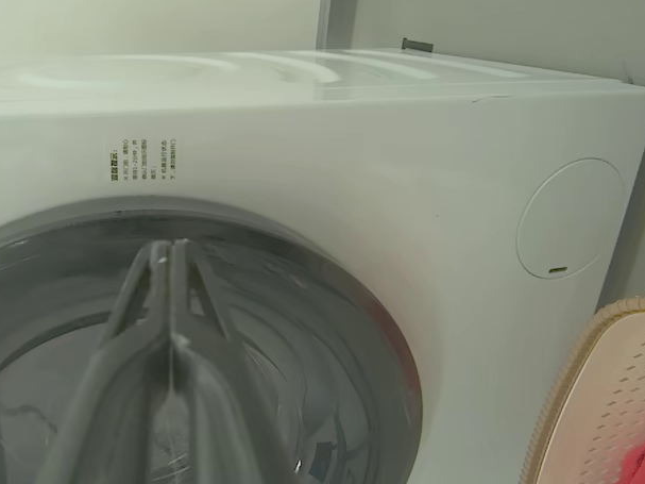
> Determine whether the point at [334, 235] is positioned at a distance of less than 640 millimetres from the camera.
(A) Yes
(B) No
(A) Yes
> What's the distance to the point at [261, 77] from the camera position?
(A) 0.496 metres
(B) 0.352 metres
(A) 0.496 metres
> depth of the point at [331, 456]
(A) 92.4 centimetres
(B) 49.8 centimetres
(B) 49.8 centimetres
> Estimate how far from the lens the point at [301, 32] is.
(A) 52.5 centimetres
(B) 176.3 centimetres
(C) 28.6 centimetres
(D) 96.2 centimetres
(D) 96.2 centimetres
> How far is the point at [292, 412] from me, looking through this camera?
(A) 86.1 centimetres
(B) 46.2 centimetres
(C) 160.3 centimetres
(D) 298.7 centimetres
(B) 46.2 centimetres
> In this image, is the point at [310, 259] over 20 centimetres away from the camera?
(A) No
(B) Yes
(B) Yes
